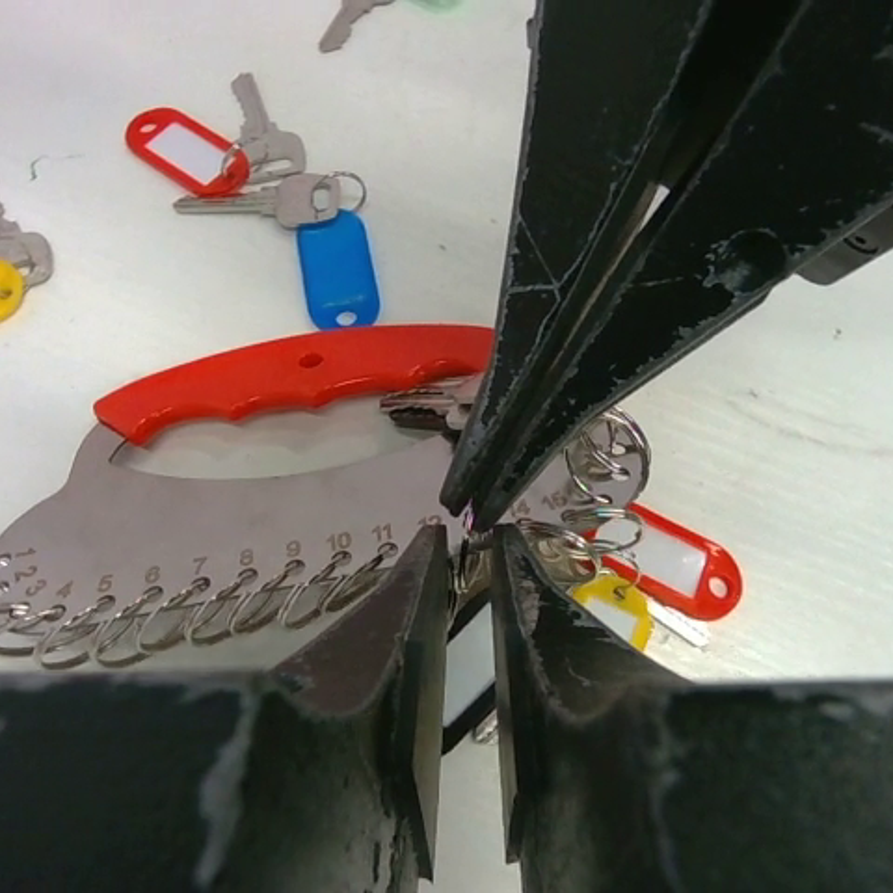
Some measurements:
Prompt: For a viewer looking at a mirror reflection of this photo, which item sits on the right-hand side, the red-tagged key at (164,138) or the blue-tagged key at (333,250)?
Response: the red-tagged key

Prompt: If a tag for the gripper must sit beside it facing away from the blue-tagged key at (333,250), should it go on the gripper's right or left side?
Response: right

